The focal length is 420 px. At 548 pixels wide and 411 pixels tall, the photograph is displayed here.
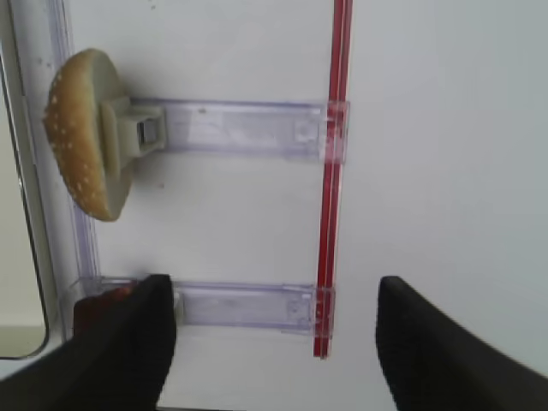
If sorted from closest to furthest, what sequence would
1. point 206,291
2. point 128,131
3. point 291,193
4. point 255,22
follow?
point 128,131, point 255,22, point 291,193, point 206,291

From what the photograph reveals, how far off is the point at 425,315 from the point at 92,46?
0.237m

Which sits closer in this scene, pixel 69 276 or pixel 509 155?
pixel 509 155

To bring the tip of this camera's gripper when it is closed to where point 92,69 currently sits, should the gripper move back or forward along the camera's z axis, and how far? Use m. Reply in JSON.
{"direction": "forward", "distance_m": 0.065}

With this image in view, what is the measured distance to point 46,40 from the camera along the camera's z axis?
24.7 cm

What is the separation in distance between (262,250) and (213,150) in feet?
0.247

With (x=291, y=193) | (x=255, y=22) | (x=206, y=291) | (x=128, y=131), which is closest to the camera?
(x=128, y=131)

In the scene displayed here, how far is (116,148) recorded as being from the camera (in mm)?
207

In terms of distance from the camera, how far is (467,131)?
0.252m

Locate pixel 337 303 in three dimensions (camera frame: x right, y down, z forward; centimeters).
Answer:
(4.3, 7.8, 29.3)

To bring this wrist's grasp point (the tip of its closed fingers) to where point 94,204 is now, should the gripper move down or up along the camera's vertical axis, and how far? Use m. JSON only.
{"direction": "up", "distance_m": 0.028}

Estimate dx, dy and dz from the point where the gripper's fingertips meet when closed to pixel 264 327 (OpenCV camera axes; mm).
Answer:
(-9, 64, 182)

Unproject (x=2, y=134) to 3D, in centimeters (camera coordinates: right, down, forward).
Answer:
(-17.2, -3.6, 26.5)

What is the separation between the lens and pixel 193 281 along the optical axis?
0.292m

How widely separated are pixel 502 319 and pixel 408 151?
0.139m

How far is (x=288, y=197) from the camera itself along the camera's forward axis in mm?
270

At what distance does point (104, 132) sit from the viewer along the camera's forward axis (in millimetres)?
194

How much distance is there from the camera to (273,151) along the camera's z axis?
261 millimetres

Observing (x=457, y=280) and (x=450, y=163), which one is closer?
(x=450, y=163)

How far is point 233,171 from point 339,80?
0.086m

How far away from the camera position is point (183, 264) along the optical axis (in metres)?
0.289

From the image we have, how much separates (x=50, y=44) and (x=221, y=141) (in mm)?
113

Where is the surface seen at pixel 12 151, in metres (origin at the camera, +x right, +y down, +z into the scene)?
(-0.167, -0.026, 0.267)

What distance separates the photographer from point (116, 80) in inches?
8.89

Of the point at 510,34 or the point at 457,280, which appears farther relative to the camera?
the point at 457,280

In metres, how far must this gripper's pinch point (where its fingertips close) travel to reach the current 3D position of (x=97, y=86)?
0.131

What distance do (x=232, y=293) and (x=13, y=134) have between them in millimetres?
172
